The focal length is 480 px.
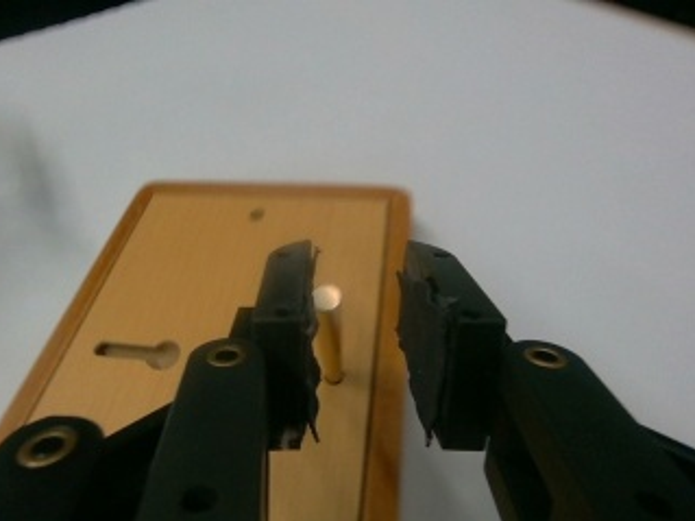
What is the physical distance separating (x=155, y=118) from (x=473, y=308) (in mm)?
270

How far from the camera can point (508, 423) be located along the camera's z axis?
0.245 feet

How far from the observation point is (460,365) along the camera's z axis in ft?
0.249

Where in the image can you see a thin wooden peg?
(325, 332)

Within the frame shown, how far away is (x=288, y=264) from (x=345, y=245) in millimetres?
88

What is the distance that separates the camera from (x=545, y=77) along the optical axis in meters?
0.289

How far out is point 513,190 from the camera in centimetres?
22.5

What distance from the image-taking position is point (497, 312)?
76mm

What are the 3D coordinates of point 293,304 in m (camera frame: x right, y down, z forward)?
(-0.009, 0.007, 0.079)

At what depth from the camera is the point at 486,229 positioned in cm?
20.9

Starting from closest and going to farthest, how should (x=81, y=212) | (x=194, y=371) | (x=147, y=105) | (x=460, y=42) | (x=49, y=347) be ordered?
(x=194, y=371)
(x=49, y=347)
(x=81, y=212)
(x=147, y=105)
(x=460, y=42)

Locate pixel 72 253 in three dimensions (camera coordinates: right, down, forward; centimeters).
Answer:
(-13.0, -0.3, 21.4)

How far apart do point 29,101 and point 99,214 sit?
156mm

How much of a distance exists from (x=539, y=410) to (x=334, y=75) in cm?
28.4

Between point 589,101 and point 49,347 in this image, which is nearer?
point 49,347

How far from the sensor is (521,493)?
0.225 feet

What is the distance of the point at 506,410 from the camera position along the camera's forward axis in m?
0.075

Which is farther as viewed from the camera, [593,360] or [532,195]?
[532,195]
